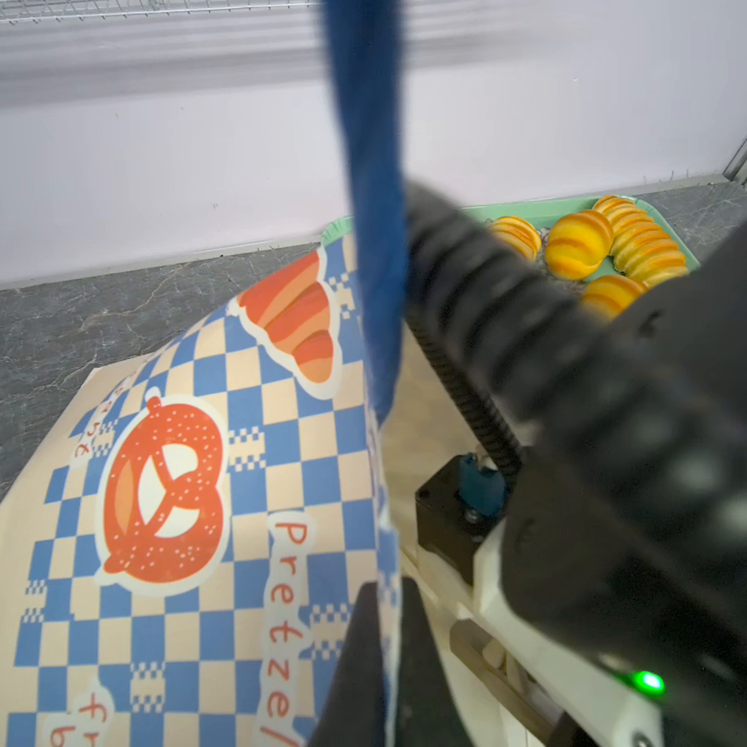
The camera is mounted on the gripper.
more distant: the yellow-orange bread at (577,239) or the checkered paper bag = yellow-orange bread
width of the yellow-orange bread at (577,239) (metres) = 0.07
